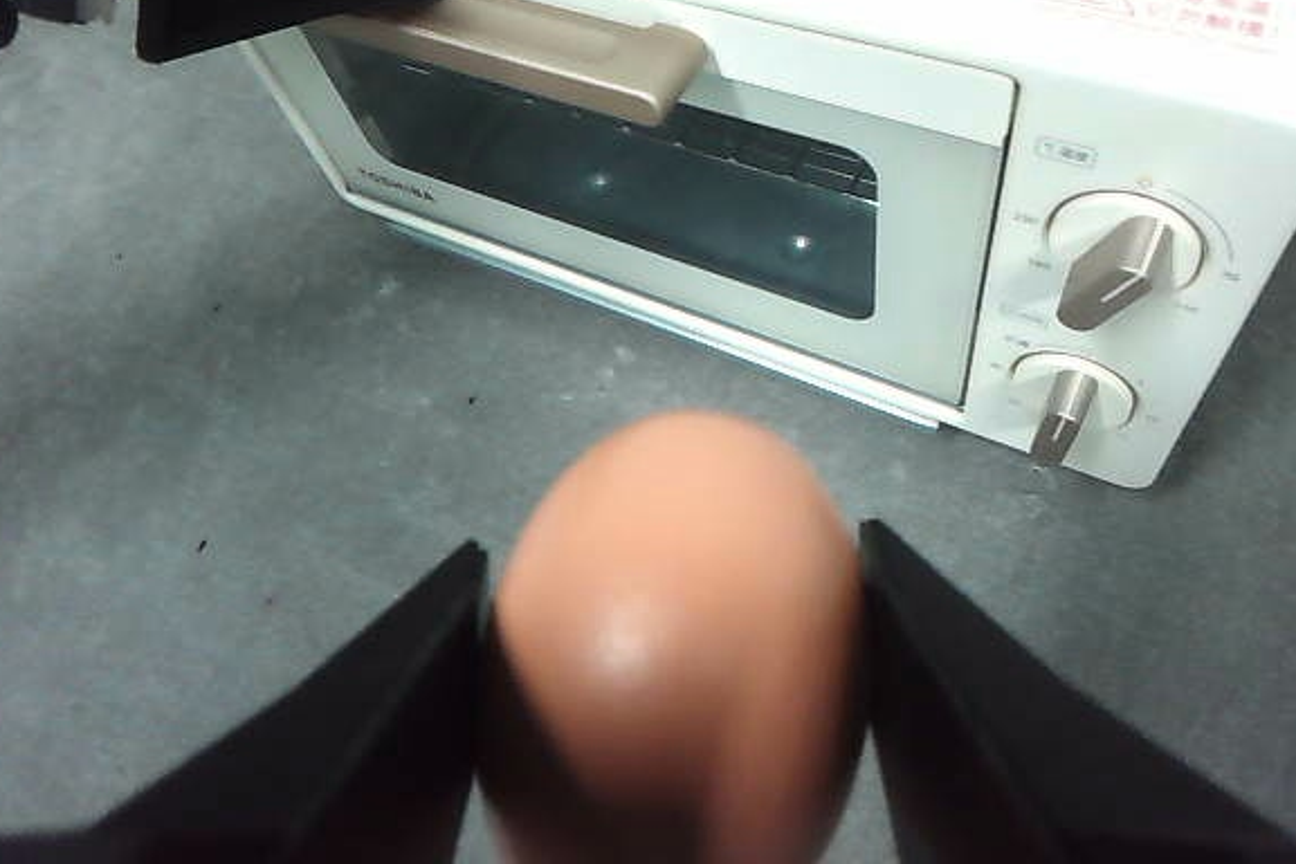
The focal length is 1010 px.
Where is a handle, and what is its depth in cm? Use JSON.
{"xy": [627, 72], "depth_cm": 25.7}
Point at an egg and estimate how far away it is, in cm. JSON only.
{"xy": [672, 705], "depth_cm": 9.1}
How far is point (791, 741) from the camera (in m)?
0.094
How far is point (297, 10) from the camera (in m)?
0.263
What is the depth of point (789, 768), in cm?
9.4
